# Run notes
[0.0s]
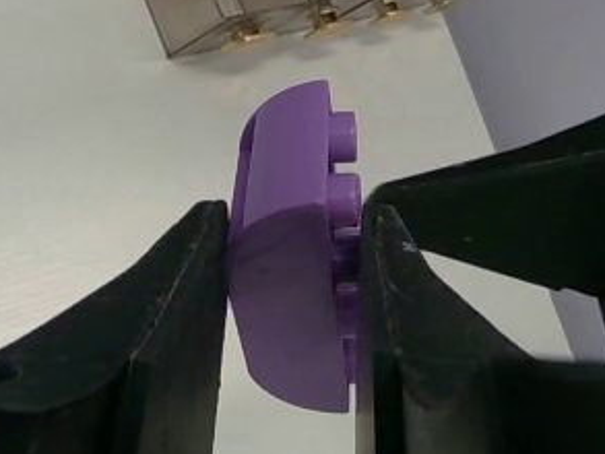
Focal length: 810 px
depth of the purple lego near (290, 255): 131 mm.
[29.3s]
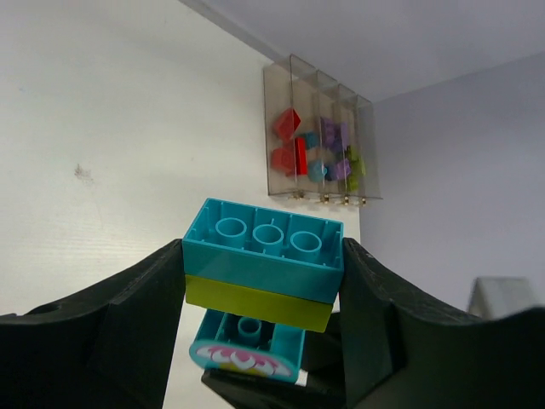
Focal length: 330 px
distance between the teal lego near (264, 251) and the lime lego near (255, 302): 24 mm.
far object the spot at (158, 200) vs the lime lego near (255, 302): The spot at (158, 200).
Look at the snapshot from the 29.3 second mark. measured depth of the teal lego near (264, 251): 132 mm.
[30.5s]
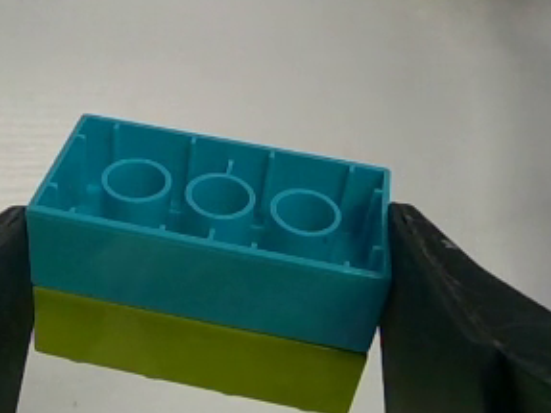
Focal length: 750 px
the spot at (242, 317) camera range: 134 mm.
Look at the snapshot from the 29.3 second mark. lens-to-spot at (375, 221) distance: 820 mm.
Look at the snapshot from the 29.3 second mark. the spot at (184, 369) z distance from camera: 401 mm.
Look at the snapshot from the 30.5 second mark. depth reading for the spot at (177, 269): 129 mm.
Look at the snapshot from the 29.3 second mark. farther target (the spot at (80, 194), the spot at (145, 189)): The spot at (145, 189).
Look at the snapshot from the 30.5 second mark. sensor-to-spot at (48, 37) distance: 371 mm.
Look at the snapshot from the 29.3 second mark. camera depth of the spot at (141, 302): 95 mm.
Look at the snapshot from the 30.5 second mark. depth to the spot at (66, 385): 376 mm.
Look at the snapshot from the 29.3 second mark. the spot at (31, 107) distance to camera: 304 mm.
